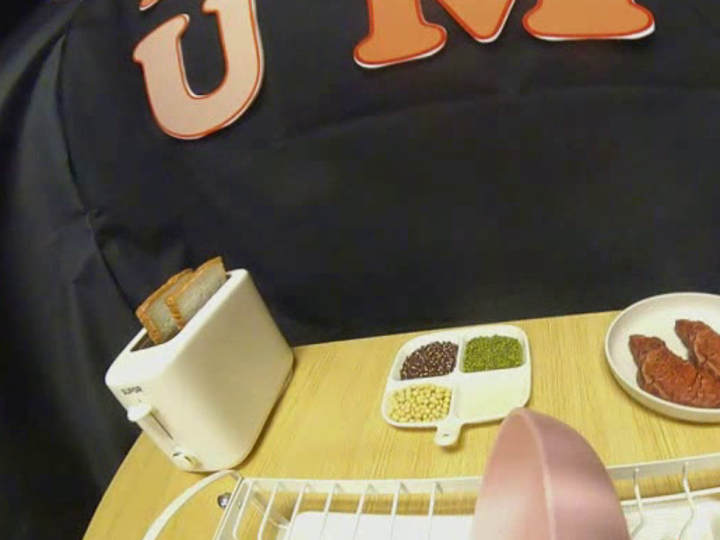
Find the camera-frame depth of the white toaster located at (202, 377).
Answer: About 431 mm
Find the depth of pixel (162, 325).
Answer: About 482 mm
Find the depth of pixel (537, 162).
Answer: About 533 mm
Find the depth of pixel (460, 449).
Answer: About 370 mm
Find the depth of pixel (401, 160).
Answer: About 597 mm
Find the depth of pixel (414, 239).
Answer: About 645 mm
